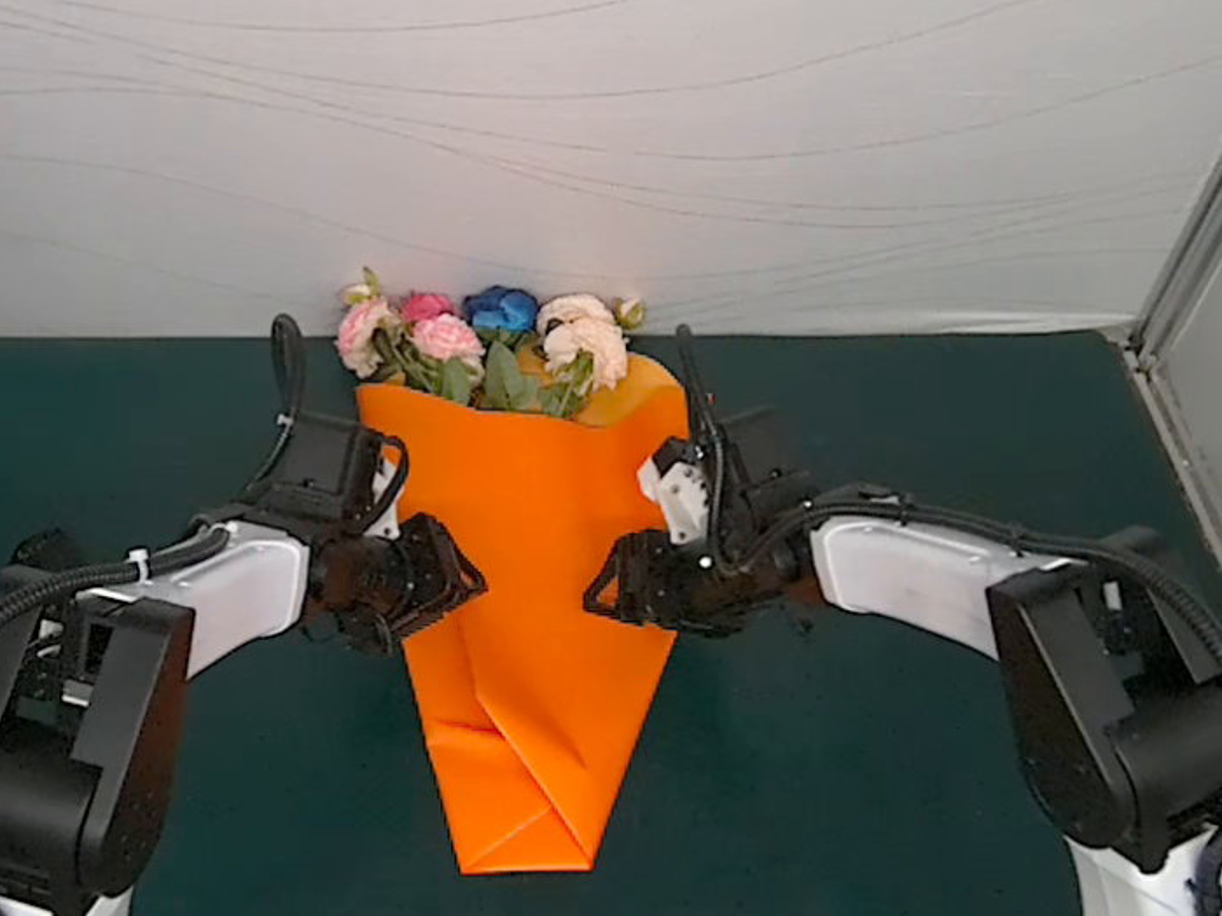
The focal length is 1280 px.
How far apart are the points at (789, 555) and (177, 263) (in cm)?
69.4
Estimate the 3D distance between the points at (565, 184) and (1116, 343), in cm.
58.1
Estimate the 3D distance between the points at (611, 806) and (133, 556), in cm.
46.4
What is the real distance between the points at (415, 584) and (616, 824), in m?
0.23
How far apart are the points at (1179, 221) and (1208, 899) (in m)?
0.77
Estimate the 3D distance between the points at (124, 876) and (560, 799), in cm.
43.1
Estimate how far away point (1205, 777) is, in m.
0.57
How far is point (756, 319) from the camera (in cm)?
127.3
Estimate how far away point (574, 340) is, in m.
1.17
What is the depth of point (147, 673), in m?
0.54
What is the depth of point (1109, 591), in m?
0.62
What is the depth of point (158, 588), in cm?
60.4
